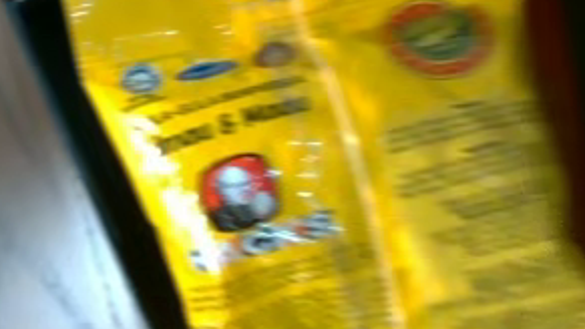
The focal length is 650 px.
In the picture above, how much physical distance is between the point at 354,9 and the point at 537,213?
66 millimetres

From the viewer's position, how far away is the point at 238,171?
161 mm

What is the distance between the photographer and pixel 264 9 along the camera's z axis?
0.169 meters

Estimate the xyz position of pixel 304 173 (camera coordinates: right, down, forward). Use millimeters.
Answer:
(3, 3, 161)

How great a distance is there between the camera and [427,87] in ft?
0.524

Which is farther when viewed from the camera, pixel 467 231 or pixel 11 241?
pixel 11 241

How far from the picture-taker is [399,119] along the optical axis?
159 mm

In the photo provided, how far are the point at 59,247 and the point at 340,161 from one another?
0.169m

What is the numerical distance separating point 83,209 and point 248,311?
14.4 cm

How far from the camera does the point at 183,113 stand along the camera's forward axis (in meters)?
0.163

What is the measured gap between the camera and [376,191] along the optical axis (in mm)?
160

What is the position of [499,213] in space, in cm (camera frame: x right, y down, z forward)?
(4.8, 1.2, 15.3)

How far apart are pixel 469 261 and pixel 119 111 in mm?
93

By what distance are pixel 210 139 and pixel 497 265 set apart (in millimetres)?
75

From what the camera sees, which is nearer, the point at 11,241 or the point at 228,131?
the point at 228,131

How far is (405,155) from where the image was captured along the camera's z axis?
15.8cm

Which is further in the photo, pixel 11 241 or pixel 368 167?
pixel 11 241

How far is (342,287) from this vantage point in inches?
6.29

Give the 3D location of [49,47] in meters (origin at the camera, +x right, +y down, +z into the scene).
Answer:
(-0.071, -0.034, 0.190)

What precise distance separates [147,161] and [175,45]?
0.030 metres

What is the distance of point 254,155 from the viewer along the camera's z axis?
161mm
